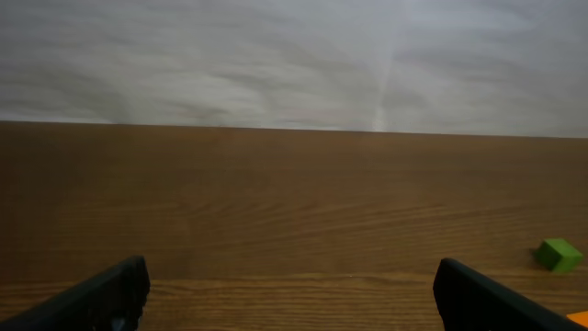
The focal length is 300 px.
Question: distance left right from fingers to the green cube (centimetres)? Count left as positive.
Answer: -29.4

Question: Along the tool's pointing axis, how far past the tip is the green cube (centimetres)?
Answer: 20.2

